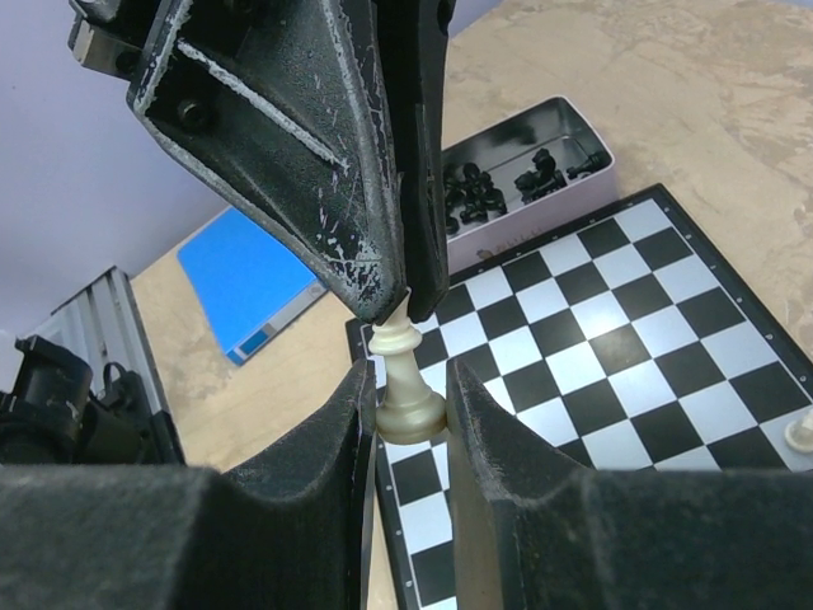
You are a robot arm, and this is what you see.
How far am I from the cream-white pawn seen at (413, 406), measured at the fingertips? 16mm
